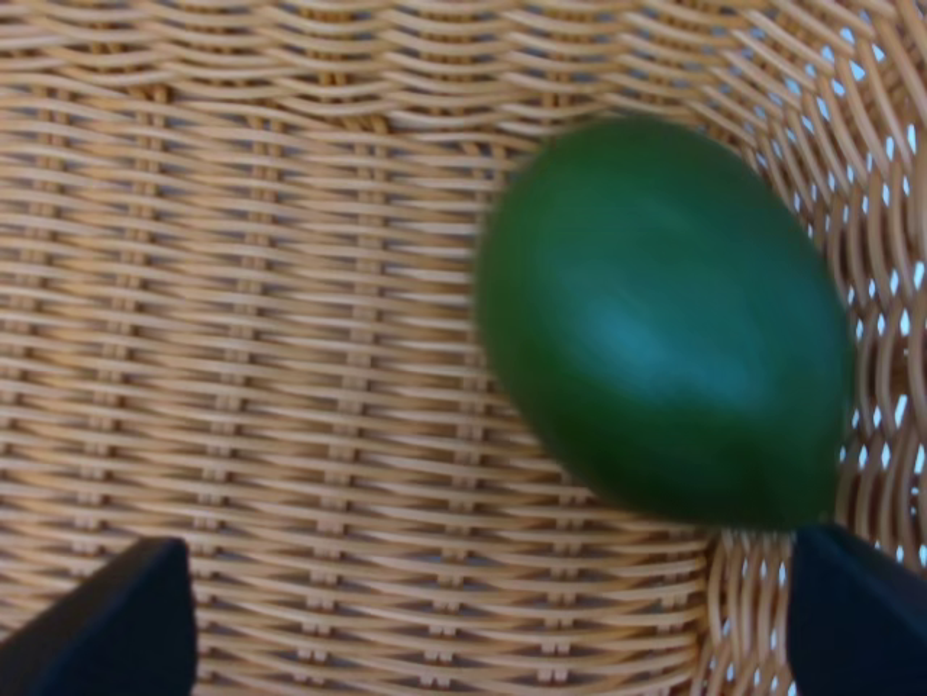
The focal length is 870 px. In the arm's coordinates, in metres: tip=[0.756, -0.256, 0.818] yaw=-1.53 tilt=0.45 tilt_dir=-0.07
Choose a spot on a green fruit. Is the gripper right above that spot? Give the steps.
Green fruit: pixel (667, 326)
Spot straight below the gripper: (466, 517)
Offset right in the image: about 0.029 m
Offset up in the image: about 0.036 m
Image right, in the arm's axes = (cos(yaw), sin(yaw)) = (cos(-1.53), sin(-1.53)) = (0.041, -0.999)
Image up, in the arm's axes = (-sin(yaw), cos(yaw)) = (0.999, 0.041)
Move = offset right * image right + offset up * image up = 0.029 * (0.041, -0.999) + 0.036 * (0.999, 0.041) = (0.037, -0.027) m
Goal = tip + move = (0.756, -0.256) + (0.037, -0.027) = (0.793, -0.283) m
Length of the move = sqrt(0.037^2 + (-0.027)^2) = 0.046 m
Lined up (within 0.02 m)? 0.046 >= 0.02, so no
